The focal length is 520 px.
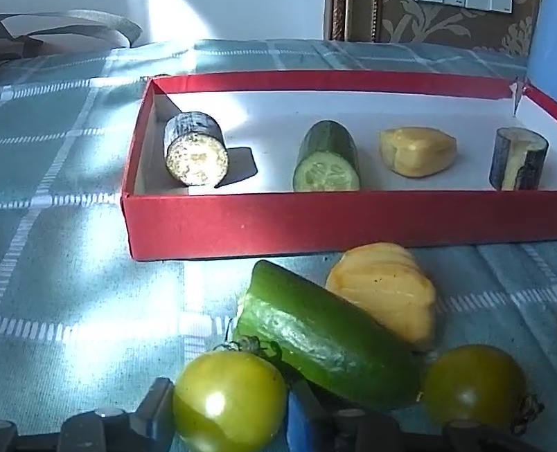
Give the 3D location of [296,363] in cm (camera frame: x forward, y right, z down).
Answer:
(16.4, 0.6, 4.4)

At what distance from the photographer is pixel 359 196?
225 mm

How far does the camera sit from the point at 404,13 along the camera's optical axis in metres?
0.698

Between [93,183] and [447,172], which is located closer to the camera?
[93,183]

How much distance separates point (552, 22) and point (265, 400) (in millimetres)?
539

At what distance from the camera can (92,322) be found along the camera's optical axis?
0.644 ft

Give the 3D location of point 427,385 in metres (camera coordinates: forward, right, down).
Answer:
(0.155, 0.048, 0.050)

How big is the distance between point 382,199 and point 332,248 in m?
0.034

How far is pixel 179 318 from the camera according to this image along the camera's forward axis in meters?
0.203

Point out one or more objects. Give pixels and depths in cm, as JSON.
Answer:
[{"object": "glossy smooth green tomato", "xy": [230, 408], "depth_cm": 12.9}]

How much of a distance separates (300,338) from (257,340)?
0.016m

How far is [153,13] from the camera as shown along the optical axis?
0.721m

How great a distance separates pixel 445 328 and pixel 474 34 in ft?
2.204

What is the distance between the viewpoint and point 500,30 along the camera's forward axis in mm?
734

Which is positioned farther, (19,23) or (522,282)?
(19,23)

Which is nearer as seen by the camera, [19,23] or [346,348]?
[346,348]

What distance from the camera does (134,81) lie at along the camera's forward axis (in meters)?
0.452

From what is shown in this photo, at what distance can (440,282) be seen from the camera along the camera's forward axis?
230mm
